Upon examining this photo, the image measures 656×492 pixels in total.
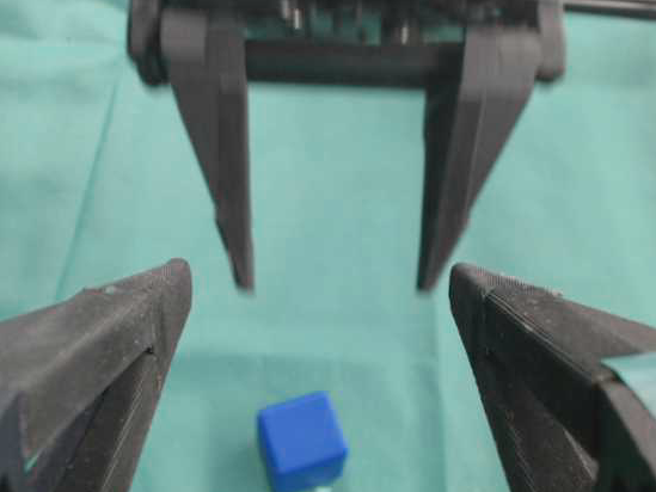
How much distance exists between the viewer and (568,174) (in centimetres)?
57.4

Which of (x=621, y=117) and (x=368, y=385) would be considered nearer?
(x=368, y=385)

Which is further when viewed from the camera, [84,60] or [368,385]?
[84,60]

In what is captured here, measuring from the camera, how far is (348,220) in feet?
1.75

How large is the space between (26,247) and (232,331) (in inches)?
5.90

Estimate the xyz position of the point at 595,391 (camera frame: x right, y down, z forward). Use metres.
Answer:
(0.035, 0.019, 0.099)

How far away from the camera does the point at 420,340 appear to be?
0.48 m

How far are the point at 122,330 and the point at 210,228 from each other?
0.40 m

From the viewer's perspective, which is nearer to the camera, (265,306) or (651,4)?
(265,306)

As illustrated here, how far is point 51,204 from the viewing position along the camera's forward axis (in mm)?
518

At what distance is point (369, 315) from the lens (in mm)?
490

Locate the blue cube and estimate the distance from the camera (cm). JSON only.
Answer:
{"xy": [301, 442], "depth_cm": 39.6}

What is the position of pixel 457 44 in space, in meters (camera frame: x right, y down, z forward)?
(0.035, -0.055, 0.209)

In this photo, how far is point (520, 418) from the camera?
0.440 feet

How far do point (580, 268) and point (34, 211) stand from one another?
376 mm

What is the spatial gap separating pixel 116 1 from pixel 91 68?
0.08 metres

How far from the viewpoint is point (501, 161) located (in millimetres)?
576

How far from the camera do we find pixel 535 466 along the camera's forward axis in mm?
127
